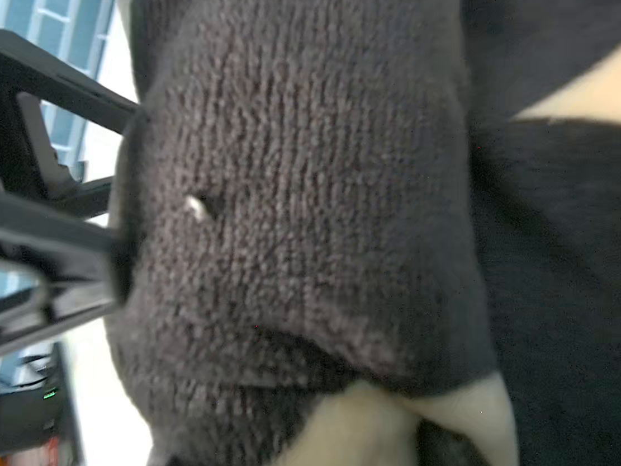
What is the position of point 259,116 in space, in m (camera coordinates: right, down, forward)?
(-0.009, -0.019, 0.066)

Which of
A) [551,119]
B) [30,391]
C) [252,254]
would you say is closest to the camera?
[252,254]

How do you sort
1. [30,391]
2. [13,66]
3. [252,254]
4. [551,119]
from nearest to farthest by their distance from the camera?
1. [252,254]
2. [551,119]
3. [13,66]
4. [30,391]

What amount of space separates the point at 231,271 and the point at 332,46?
0.136 ft

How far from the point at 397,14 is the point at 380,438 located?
0.244ft

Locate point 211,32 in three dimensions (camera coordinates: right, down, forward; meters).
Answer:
(-0.019, -0.035, 0.068)

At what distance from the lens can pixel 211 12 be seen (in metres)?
0.069

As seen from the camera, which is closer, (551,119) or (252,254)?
(252,254)

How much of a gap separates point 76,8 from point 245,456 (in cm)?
70.3

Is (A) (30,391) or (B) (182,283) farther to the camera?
(A) (30,391)

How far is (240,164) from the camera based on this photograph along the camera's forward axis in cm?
6.6

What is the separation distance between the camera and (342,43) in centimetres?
6.6

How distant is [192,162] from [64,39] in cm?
67.6

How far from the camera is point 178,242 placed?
0.068 metres

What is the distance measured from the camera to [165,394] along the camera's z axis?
0.069 m

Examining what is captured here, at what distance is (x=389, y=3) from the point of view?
2.71 inches

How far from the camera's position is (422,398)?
0.237 feet

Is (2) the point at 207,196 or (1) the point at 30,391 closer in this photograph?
(2) the point at 207,196

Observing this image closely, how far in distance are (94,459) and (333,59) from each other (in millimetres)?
455

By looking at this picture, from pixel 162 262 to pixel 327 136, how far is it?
3.6cm

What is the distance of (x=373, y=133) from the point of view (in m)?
0.067

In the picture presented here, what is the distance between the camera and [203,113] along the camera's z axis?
0.220 ft

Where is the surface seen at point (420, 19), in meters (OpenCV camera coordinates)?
(0.022, -0.039, 0.071)
